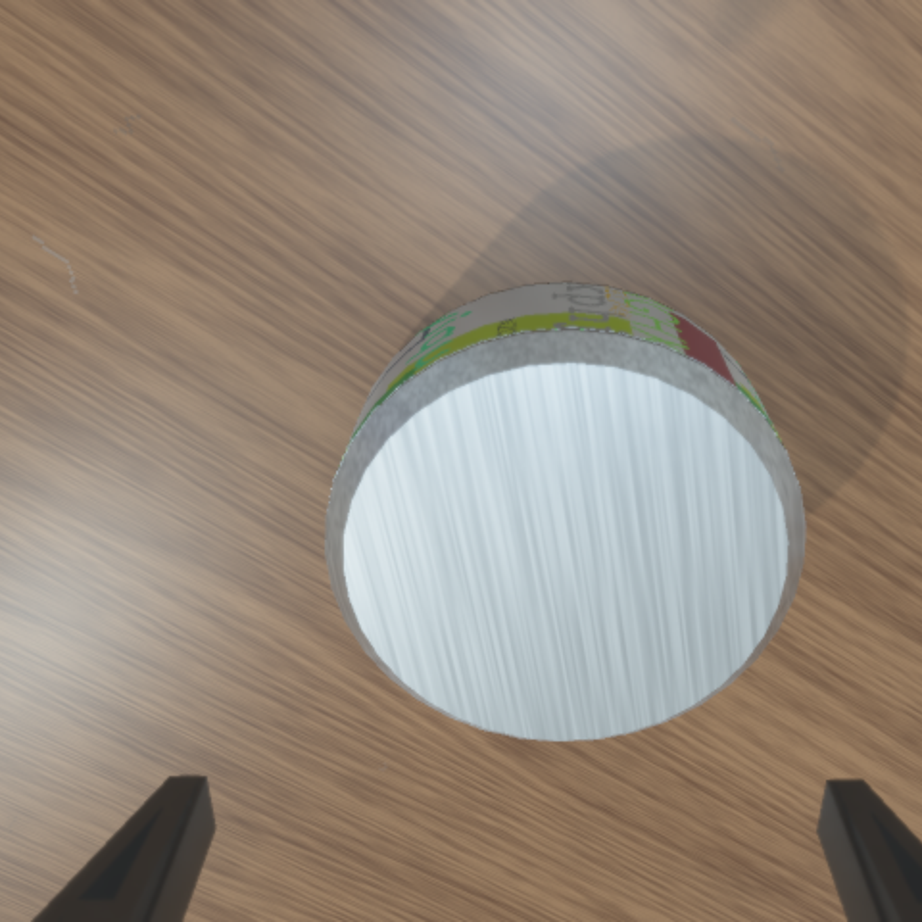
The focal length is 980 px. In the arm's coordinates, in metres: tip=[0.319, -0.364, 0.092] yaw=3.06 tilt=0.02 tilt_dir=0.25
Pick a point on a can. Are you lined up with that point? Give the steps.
Can: at (563, 515)
Going straight down, the gripper lands at: (523, 534)
Offset right in the image ≈ 0.007 m
Offset up in the image ≈ 0.004 m
Image right, in the arm's axes = (cos(yaw), sin(yaw)) = (cos(3.06), sin(3.06)) = (-0.997, 0.082)
Image up, in the arm's axes = (-sin(yaw), cos(yaw)) = (-0.082, -0.997)
Move = offset right × image right + offset up × image up = 0.007 × (-0.997, 0.082) + 0.004 × (-0.082, -0.997) = (-0.007, -0.003) m
Target = tip + move = (0.319, -0.364) + (-0.007, -0.003) = (0.312, -0.367) m
Length of the move = √((-0.007)² + (-0.003)²) = 0.008 m
Lined up (within 0.02 m)? 0.008 < 0.02, so yes
